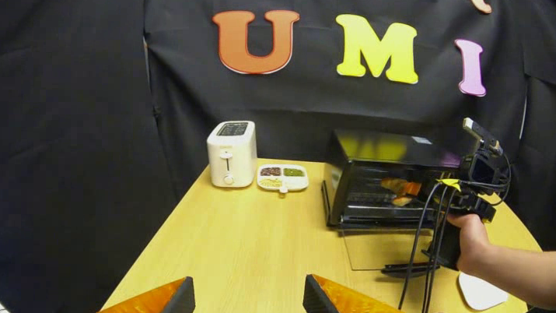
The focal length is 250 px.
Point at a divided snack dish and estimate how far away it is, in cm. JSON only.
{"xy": [282, 177], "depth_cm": 72.1}
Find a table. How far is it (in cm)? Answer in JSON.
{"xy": [241, 279], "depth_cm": 40.4}
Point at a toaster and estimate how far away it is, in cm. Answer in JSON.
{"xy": [232, 153], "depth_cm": 61.9}
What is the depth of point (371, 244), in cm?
47.0
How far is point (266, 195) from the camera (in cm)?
64.8
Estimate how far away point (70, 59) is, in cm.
45.8
